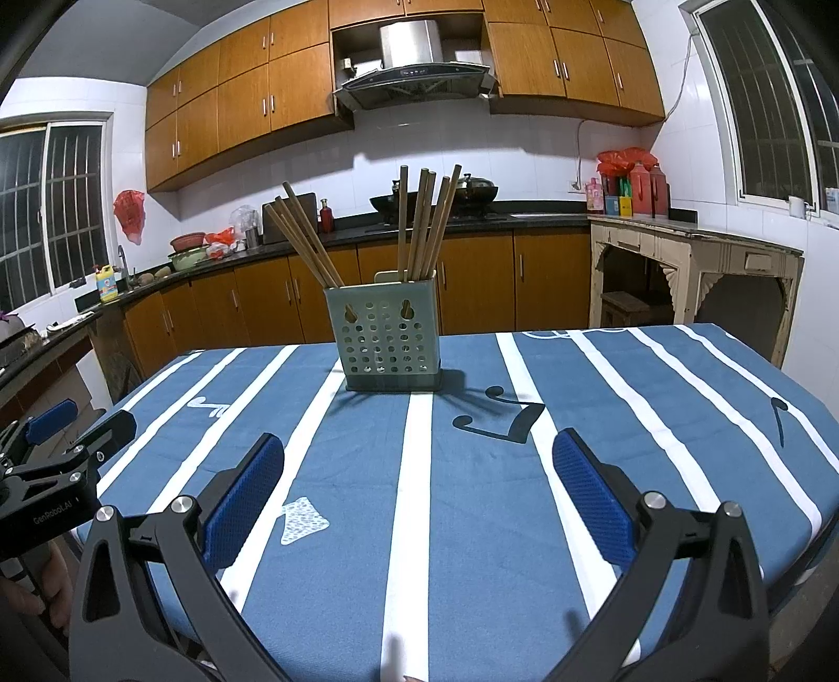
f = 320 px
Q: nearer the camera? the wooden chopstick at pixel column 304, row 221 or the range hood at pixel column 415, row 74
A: The wooden chopstick is in front.
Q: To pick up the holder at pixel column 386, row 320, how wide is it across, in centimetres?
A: I'd estimate 13.2cm.
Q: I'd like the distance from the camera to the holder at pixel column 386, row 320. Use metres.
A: I'd estimate 0.384m.
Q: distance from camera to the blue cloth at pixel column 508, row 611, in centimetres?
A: 14.6cm from the camera.
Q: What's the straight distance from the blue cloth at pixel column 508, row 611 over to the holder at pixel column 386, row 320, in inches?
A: roughly 12.7in
